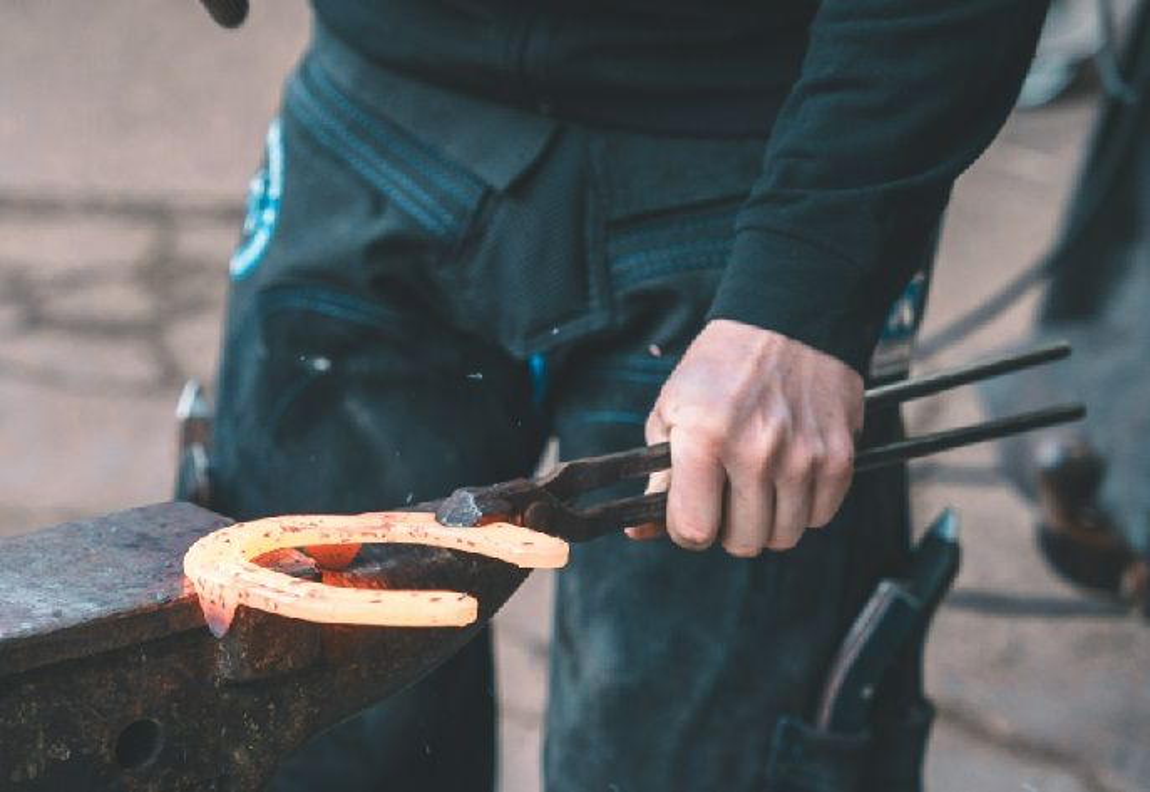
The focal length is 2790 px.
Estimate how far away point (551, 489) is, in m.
1.229
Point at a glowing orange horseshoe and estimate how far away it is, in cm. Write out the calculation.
Position in the image: (338, 603)
Edges: (188, 576), (566, 556)
Size in pixels = sqrt((566 - 188)**2 + (576 - 556)**2) = 379 px
Physical size ~ 15.1 cm
Distance = focal length * physical size / size in pixels = 2790 * 15.1 / 379 = 111.2 cm
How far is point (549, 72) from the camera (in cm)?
133.1
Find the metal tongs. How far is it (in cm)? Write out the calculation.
Position in the image: (652, 508)
Edges: (446, 523), (1083, 407)
Size in pixels = sqrt((1083 - 446)**2 + (523 - 407)**2) = 647 px
Physical size ~ 28.8 cm
Distance = focal length * physical size / size in pixels = 2790 * 28.8 / 647 = 124.2 cm
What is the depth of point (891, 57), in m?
1.232
